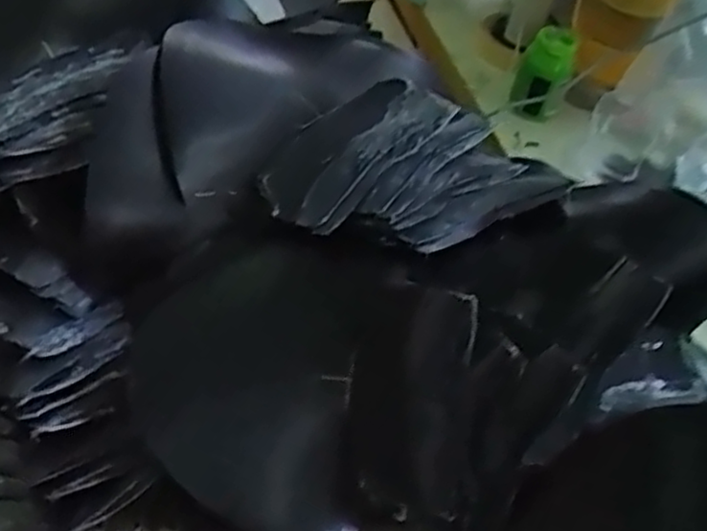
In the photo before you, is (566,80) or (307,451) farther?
(566,80)

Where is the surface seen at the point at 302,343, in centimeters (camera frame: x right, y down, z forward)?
(-2.9, 4.4, 42.2)

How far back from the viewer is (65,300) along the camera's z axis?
1.442ft

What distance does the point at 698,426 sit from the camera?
38.6 centimetres

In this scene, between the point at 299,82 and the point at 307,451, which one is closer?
the point at 307,451

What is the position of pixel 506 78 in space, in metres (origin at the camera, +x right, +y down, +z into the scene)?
(0.154, -0.189, 0.755)

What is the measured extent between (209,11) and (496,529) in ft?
1.27

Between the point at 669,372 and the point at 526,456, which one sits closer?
the point at 526,456

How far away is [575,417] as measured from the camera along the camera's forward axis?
1.225ft

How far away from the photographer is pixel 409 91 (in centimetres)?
47.5

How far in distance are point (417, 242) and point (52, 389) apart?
0.22 meters

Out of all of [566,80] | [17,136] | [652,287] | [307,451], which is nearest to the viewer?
[652,287]

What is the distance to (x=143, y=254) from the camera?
463 millimetres

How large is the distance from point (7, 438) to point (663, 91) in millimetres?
525

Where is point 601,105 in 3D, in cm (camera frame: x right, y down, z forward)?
(21.3, -13.7, 64.4)

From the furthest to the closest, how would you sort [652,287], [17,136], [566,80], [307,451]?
[566,80]
[17,136]
[307,451]
[652,287]

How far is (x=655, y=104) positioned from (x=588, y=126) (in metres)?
0.06

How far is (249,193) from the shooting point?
44.5 cm

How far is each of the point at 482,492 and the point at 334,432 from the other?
0.09 m

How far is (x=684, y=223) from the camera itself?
0.43 metres

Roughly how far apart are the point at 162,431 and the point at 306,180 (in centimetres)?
16.4

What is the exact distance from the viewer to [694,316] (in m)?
0.46

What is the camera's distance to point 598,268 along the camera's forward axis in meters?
0.40
